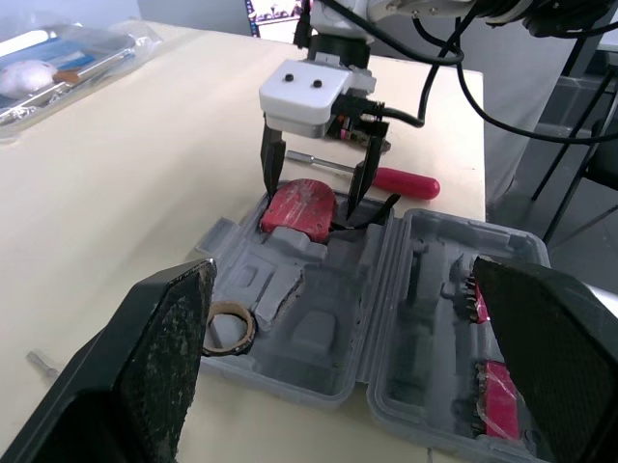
How far off is pixel (271, 158) from whoever took this picture in millimeters? Roughly is fine. Spell it out.
Three hundred twenty-seven millimetres.

Pixel (327, 72) nearer to the lens than pixel (67, 22)?
Yes.

What depth would a depth sensor at the camera report for pixel (213, 360) in millimeters? Roughly is fine. Spell it out.
Two hundred thirty-two millimetres.

Give me the direct distance from the tape roll @ (229, 327) to pixel (67, 22). (in millimeters) Roughly is fine. Spell it out.
Seven hundred fifty-two millimetres.

